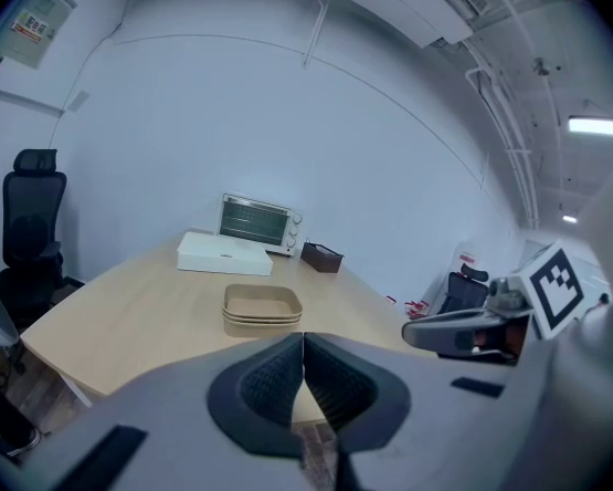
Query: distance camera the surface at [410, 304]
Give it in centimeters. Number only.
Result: 130.5
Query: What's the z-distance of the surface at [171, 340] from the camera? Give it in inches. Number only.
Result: 8.7
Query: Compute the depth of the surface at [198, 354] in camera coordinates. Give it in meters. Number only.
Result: 0.220
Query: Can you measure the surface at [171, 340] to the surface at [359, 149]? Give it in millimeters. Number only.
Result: 1365
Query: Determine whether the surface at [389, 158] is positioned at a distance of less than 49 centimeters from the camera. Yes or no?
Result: no
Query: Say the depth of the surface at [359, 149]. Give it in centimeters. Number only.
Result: 108.0
